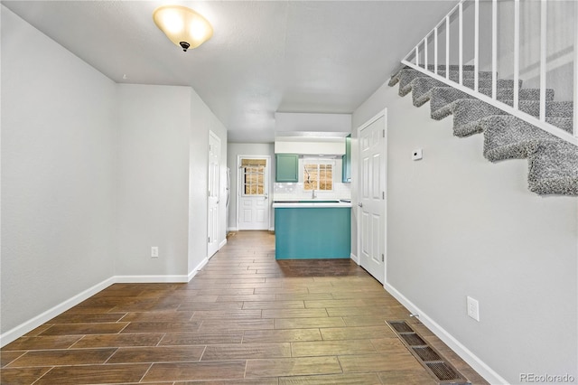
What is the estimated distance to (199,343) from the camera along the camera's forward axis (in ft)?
5.92

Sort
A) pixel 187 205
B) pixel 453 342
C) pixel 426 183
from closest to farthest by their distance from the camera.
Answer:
pixel 453 342
pixel 426 183
pixel 187 205

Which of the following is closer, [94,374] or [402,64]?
[94,374]

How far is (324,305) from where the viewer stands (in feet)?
7.95

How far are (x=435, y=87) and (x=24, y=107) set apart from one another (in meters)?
3.32

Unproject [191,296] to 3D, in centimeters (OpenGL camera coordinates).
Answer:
(-103, -110, -261)

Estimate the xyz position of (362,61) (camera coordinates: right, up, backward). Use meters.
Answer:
(0.72, 1.29, -2.42)

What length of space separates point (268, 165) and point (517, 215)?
596cm

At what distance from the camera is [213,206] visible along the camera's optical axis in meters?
4.24

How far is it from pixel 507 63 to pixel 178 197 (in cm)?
367

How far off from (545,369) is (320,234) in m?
2.95

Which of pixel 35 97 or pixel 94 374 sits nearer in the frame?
pixel 94 374

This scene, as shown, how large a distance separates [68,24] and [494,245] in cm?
336

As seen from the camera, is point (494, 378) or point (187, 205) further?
point (187, 205)

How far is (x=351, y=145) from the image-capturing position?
13.7 feet

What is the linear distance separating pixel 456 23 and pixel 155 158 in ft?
11.0

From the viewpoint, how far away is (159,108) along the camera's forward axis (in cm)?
300

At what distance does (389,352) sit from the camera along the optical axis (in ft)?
5.63

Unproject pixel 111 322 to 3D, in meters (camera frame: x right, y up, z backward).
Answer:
(-1.50, -1.10, -2.09)

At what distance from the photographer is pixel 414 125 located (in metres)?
2.29

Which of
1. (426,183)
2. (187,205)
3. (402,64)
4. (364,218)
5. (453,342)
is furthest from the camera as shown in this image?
(364,218)

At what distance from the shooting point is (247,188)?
22.7 ft

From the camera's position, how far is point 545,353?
1.18 meters
